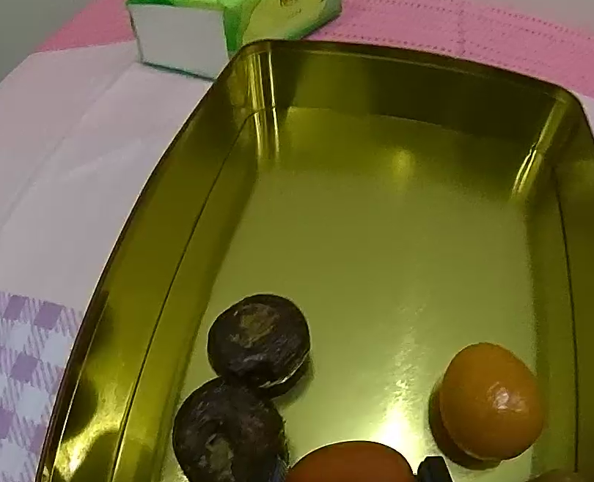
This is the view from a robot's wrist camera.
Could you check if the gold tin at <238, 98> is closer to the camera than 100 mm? Nope.
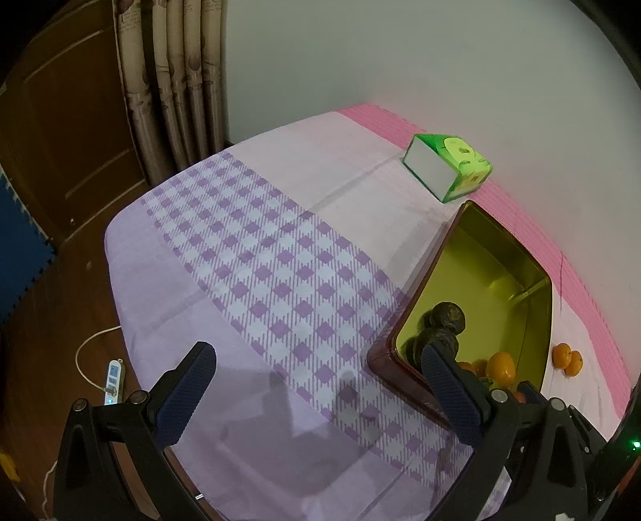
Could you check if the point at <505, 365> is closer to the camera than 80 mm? Nope.
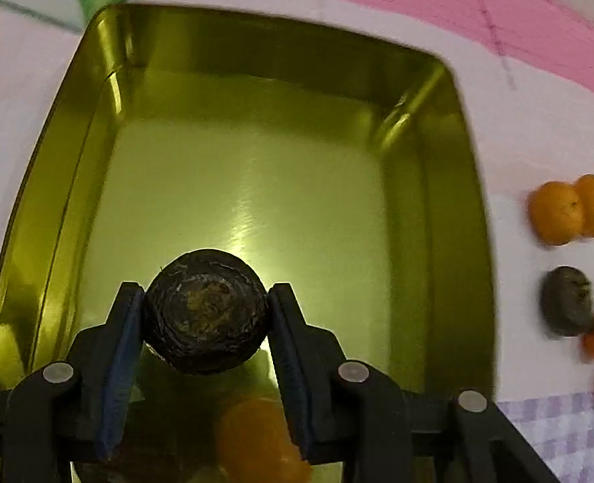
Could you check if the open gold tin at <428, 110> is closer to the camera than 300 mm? Yep.
